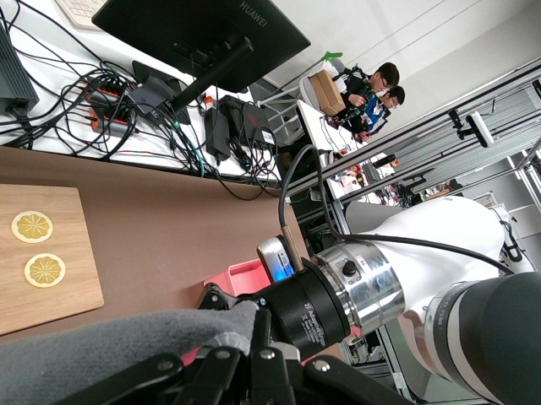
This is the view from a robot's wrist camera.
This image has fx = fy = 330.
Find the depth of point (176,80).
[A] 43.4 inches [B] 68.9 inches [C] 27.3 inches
A

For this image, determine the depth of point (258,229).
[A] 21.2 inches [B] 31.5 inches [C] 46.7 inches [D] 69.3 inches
C

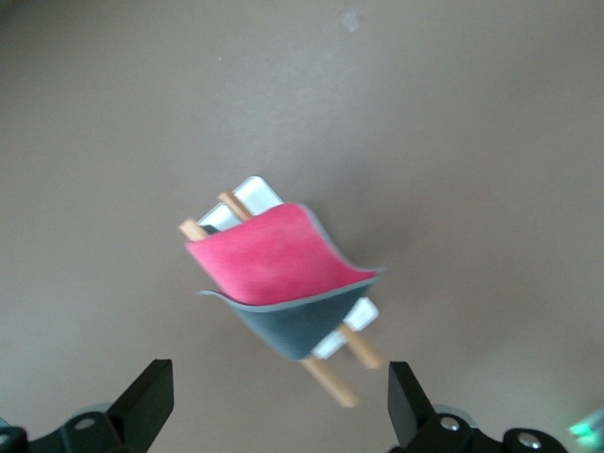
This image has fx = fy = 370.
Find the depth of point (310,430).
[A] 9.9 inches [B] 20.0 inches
B

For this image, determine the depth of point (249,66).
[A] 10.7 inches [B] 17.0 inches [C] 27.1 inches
B

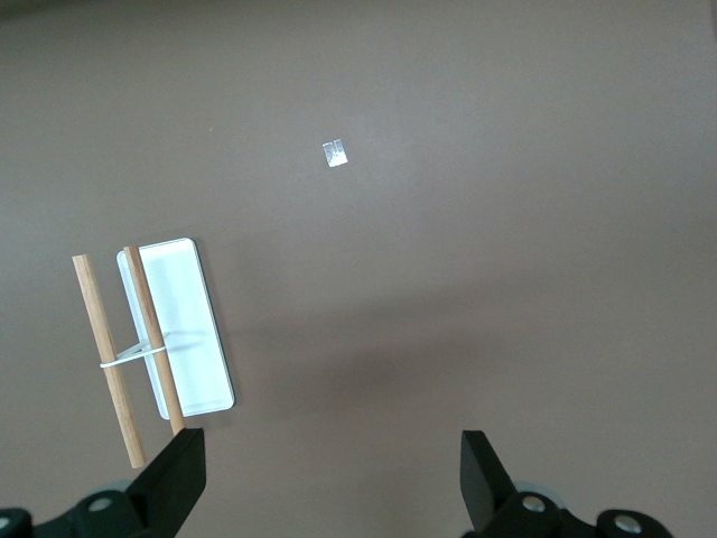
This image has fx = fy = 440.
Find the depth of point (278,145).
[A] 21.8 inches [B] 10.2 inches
A

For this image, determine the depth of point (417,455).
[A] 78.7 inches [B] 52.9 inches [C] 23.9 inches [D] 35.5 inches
C

